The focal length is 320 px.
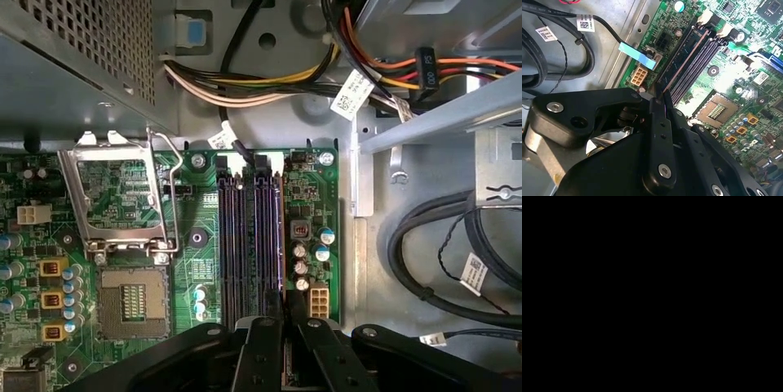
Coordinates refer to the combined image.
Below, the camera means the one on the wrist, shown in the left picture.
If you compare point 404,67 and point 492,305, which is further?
point 492,305

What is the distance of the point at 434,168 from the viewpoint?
19.4cm

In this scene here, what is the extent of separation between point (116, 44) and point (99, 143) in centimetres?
5.9

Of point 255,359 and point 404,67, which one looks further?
point 404,67

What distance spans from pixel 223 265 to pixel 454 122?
12.8 centimetres

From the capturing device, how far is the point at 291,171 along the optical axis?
0.593 ft

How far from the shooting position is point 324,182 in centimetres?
18.2

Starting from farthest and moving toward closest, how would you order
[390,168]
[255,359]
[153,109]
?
[390,168] → [153,109] → [255,359]

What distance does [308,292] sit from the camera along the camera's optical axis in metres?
0.173

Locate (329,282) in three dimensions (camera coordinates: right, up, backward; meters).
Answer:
(0.038, -0.047, -0.183)

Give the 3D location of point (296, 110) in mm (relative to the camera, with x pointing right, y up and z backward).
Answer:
(21, 53, -190)

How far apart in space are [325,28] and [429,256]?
151mm

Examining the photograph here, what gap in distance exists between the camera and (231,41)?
7.34 inches

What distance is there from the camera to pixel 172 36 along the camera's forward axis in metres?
0.181

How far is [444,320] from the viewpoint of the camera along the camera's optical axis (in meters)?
0.196

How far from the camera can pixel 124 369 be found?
0.082m

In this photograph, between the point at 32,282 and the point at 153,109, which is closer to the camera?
the point at 153,109

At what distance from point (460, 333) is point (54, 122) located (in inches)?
9.05

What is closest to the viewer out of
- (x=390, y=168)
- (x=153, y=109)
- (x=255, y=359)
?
(x=255, y=359)

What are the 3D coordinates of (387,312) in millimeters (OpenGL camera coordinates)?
(78, -69, -198)

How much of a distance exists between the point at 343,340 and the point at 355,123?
4.84 inches

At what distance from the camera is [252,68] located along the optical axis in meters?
0.188

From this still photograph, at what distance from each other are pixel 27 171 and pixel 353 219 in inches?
7.18
